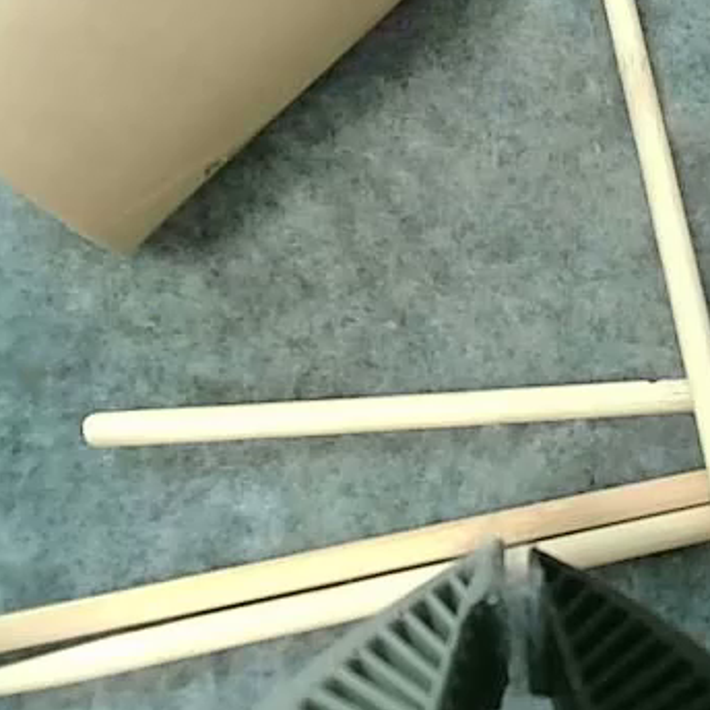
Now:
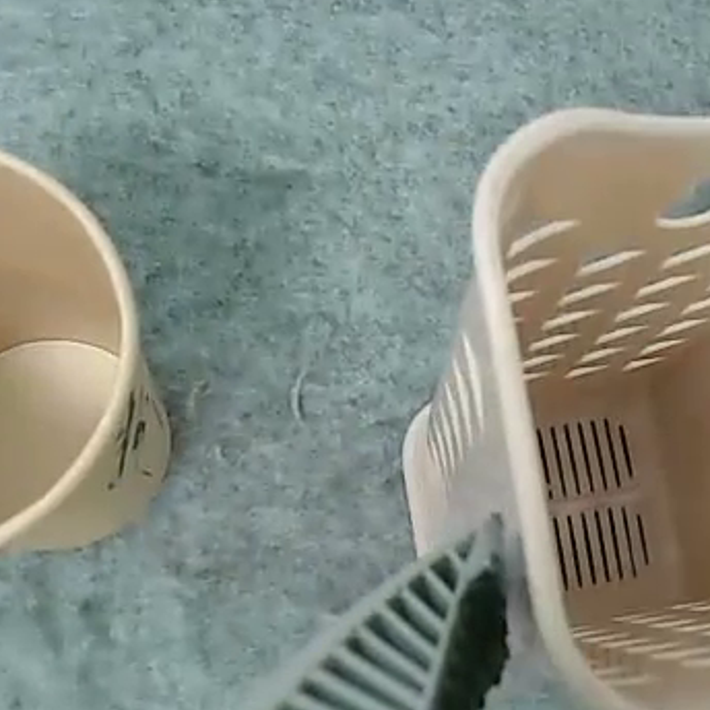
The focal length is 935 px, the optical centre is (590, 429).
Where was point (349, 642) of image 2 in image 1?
on the gripper
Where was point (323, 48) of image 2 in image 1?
out of view
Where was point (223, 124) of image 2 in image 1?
out of view
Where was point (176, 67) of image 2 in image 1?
out of view
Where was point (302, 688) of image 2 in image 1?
on the gripper
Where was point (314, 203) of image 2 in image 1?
out of view
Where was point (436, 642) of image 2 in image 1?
on the gripper
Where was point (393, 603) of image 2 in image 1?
on the gripper
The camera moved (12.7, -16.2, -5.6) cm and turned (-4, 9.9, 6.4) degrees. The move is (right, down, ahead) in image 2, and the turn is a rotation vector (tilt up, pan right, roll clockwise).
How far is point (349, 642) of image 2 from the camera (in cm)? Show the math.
In image 1: it moves with the camera, so can't triangulate
Depth ≈ 10.4 cm
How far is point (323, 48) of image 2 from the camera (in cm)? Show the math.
In image 1: out of view, so can't triangulate
Depth ≈ 27.8 cm
